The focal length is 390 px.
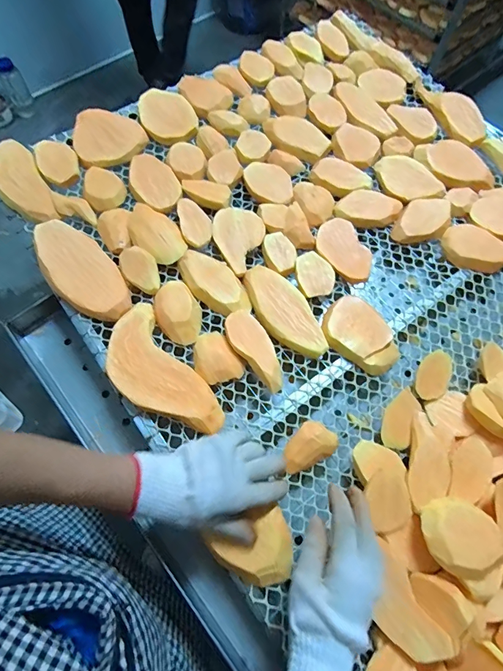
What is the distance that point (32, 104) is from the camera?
1.901 metres

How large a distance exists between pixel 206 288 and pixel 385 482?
0.335 metres

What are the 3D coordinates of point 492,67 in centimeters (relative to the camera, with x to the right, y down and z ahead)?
(114.8, -127.6, 186.9)

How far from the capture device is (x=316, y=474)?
491 millimetres

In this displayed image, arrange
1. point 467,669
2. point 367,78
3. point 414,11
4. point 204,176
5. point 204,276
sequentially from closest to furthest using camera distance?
1. point 467,669
2. point 204,276
3. point 204,176
4. point 367,78
5. point 414,11

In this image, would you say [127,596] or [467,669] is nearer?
[127,596]

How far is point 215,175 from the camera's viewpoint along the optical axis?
644mm

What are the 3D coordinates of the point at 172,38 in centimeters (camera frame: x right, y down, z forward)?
(-34.5, -130.2, 172.7)

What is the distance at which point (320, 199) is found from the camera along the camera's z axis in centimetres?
63.9

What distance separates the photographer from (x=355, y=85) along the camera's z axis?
73.6 centimetres

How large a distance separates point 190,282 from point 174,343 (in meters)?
0.091

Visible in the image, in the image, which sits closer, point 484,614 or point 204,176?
point 484,614

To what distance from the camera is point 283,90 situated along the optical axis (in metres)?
0.722

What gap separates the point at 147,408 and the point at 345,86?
2.228ft

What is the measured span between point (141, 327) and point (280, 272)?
21.3 cm

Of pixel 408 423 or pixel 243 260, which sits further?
pixel 243 260

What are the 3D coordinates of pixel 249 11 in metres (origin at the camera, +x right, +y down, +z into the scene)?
(-0.012, -1.822, 2.210)

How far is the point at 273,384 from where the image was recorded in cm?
51.2

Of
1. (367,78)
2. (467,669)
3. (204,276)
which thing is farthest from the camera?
(367,78)

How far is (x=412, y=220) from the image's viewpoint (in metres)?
0.620

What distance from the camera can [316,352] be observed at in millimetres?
528

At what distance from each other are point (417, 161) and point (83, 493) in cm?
69.3

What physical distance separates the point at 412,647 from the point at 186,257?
0.528m
